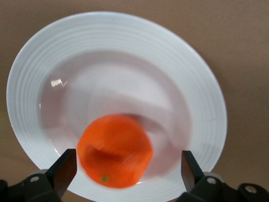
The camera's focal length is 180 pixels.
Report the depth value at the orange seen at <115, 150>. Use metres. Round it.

0.15 m

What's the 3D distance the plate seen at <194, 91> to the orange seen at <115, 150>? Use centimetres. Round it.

8 cm

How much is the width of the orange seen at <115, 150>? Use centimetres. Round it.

7 cm

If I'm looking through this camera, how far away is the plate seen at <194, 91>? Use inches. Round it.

6 in

